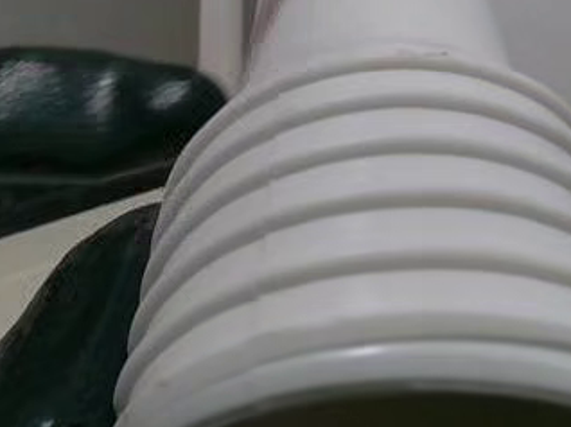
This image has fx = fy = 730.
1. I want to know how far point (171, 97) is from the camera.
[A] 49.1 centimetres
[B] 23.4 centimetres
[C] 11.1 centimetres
C
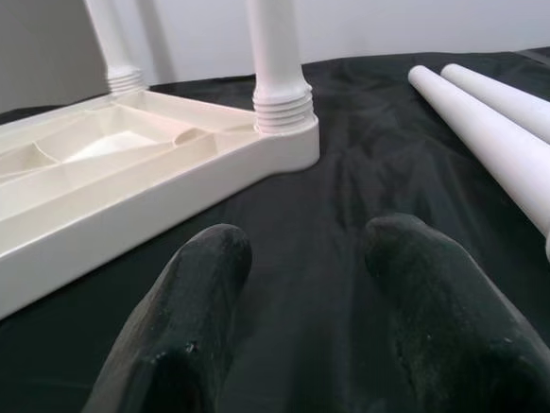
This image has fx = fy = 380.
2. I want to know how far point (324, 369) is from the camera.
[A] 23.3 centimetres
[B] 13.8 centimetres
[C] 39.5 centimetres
B
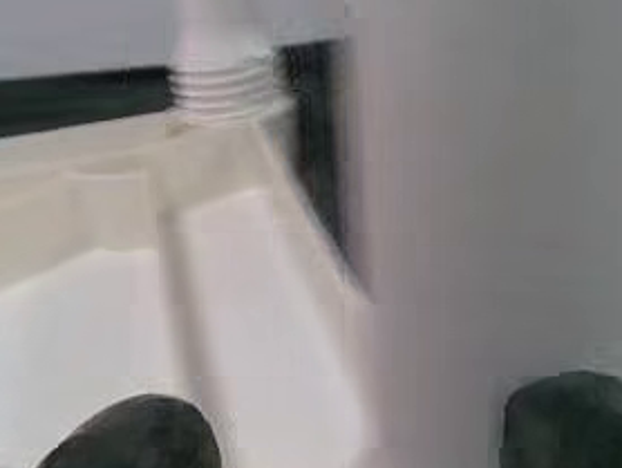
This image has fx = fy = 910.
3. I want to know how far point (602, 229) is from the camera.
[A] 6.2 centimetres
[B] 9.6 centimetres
B
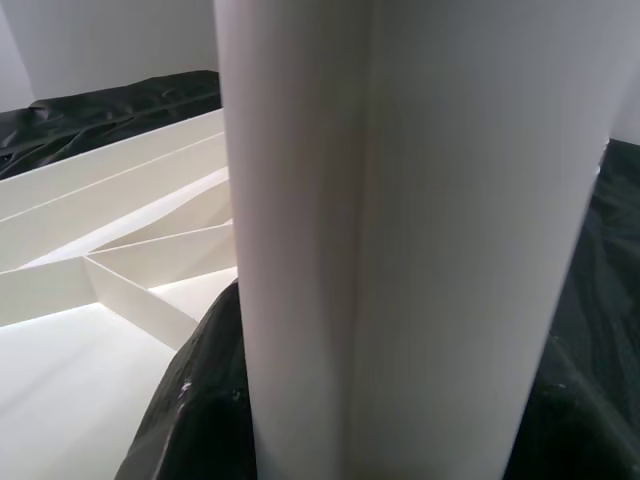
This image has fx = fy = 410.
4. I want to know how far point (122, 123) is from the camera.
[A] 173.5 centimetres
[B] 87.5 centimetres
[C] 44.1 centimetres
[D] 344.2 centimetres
C
